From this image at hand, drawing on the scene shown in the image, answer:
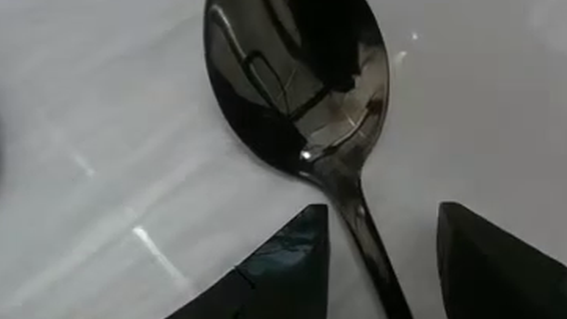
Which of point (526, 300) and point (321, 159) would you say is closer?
point (526, 300)

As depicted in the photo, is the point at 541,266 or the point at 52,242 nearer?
the point at 541,266

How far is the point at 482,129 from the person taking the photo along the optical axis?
4.58 inches

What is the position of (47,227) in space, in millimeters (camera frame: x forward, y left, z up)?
(108, 47, -14)

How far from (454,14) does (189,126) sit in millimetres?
71

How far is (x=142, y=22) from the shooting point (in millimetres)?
120

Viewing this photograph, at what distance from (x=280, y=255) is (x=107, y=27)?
0.073 m

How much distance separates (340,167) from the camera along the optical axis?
108 mm

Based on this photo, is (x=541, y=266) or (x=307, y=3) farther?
(x=307, y=3)

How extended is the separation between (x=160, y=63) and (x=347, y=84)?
0.142 ft

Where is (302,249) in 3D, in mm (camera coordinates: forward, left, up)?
(80, -3, -14)

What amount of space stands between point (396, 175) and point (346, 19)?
3.6cm

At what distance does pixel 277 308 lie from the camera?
0.063 m

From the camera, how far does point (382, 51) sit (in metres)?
0.111

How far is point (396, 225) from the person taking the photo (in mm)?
110

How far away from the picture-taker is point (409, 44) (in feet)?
0.398

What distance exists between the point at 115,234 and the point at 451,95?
81 millimetres

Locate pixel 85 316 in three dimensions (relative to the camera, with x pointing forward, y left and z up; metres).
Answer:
(0.104, 0.038, -0.031)

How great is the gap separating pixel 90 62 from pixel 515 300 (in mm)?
99

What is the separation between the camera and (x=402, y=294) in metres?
0.106

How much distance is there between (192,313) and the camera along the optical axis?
0.063 metres
